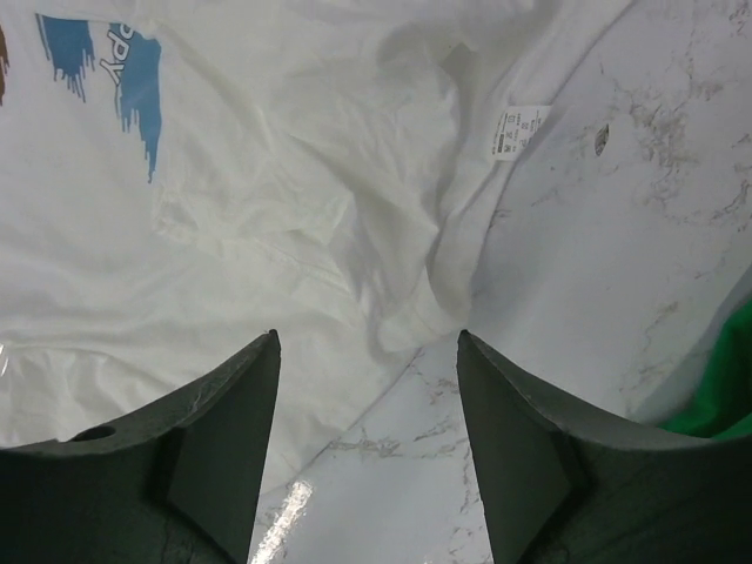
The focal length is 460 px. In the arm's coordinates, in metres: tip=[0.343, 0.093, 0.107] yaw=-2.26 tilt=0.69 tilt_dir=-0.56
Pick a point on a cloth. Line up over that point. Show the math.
Cloth: pixel (320, 159)
Going straight down, the gripper lands at: (383, 301)
Offset right in the picture ≈ -0.030 m
Offset up in the picture ≈ 0.066 m
Picture right, in the arm's axes = (cos(yaw), sin(yaw)) = (cos(-2.26), sin(-2.26)) = (-0.636, -0.772)
Picture up, in the arm's axes = (-sin(yaw), cos(yaw)) = (0.772, -0.636)
Move = offset right × picture right + offset up × picture up = -0.030 × (-0.636, -0.772) + 0.066 × (0.772, -0.636) = (0.070, -0.019) m
Target = tip + move = (0.343, 0.093) + (0.070, -0.019) = (0.413, 0.074) m
Distance to move = √(0.070² + (-0.019)²) = 0.073 m
Lined up to begin with (within 0.02 m)? 0.073 ≥ 0.02, so no
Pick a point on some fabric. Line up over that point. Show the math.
Fabric: pixel (719, 411)
Going straight down, the gripper lands at: (383, 301)
Offset right in the picture ≈ 0.154 m
Offset up in the picture ≈ -0.049 m
Picture right, in the arm's axes = (cos(yaw), sin(yaw)) = (cos(-2.26), sin(-2.26)) = (-0.636, -0.772)
Picture up, in the arm's axes = (-sin(yaw), cos(yaw)) = (0.772, -0.636)
Move = offset right × picture right + offset up × picture up = 0.154 × (-0.636, -0.772) + (-0.049) × (0.772, -0.636) = (-0.136, -0.088) m
Target = tip + move = (0.343, 0.093) + (-0.136, -0.088) = (0.207, 0.005) m
Distance to move = √((-0.136)² + (-0.088)²) = 0.162 m
Lined up to begin with (within 0.02 m)? 0.162 ≥ 0.02, so no
